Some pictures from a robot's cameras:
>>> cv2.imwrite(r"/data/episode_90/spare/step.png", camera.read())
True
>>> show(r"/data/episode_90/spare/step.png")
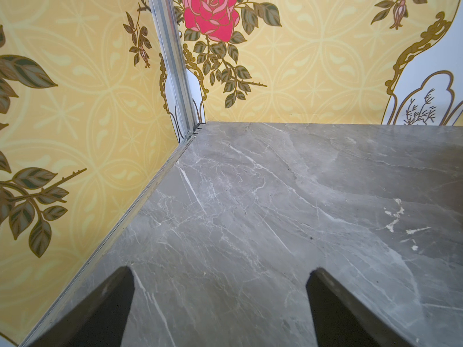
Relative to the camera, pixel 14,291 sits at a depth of 222 mm.
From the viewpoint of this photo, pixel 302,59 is 419 mm away.
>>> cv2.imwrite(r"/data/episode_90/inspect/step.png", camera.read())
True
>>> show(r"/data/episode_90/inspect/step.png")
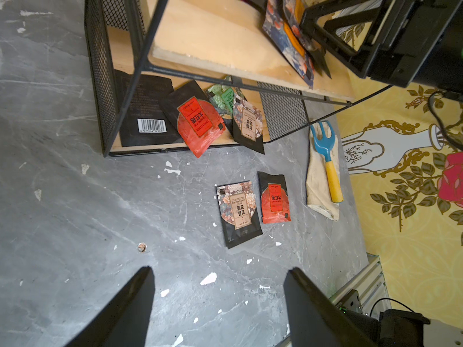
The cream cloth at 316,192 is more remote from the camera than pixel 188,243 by 225 mm.
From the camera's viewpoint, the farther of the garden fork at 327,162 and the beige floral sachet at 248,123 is the garden fork.
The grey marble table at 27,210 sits 166 mm from the camera.
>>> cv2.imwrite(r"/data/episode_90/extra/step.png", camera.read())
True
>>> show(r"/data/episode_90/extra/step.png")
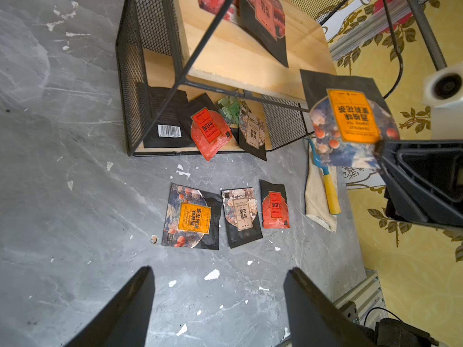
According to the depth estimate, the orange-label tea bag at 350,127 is 166 mm from the camera.
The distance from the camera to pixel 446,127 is 179 mm.
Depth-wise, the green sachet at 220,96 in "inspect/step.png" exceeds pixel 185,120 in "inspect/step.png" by 53 mm.
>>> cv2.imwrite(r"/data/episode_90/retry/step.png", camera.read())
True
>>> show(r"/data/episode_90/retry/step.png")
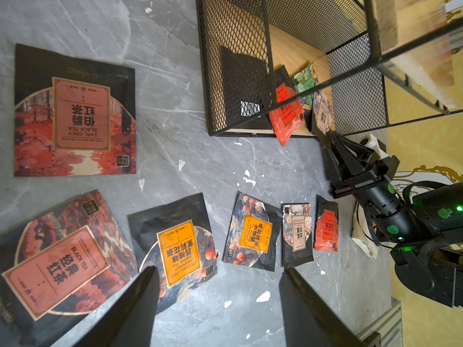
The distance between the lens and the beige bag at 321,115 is 361 mm.
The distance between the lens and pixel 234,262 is 241 mm.
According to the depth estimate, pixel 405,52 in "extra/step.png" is 636 mm from the camera.
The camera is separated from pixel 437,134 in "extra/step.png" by 185 mm.
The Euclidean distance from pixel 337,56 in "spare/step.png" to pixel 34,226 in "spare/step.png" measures 577 mm.
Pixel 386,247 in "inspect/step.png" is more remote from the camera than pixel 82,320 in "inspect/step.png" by 475 mm.
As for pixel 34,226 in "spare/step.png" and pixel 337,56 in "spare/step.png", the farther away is pixel 337,56 in "spare/step.png".
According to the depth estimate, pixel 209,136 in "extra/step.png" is 317 mm from the camera.
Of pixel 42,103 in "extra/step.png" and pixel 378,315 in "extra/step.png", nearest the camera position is pixel 42,103 in "extra/step.png".
